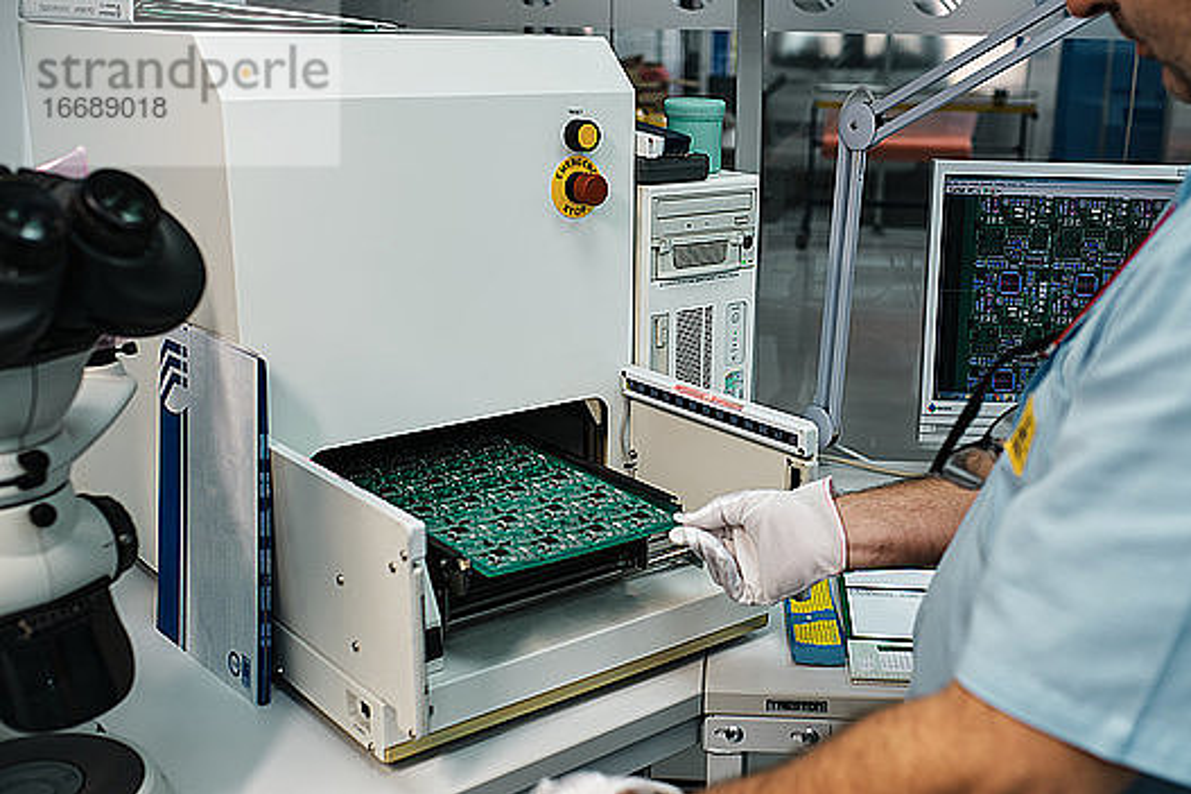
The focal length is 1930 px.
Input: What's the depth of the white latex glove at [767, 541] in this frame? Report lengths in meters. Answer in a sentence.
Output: The camera sees the white latex glove at [767, 541] at a depth of 1.72 m.
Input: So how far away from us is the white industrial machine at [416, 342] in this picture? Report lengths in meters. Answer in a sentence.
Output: In this image, the depth of the white industrial machine at [416, 342] is roughly 1.77 m.
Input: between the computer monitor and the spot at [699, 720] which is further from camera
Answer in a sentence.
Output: Measured from the camera, the farther of the computer monitor and the spot at [699, 720] is the computer monitor.
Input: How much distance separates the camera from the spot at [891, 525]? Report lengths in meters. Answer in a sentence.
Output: Relative to the camera, the spot at [891, 525] sits at a depth of 1.71 m.
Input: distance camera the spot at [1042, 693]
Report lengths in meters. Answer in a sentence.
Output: The spot at [1042, 693] lies at roughly 1.19 m from the camera.
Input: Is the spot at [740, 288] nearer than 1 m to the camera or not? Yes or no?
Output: no
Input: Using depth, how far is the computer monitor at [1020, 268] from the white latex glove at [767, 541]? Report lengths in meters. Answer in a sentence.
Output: The real-world distance between the computer monitor at [1020, 268] and the white latex glove at [767, 541] is approximately 0.62 m.
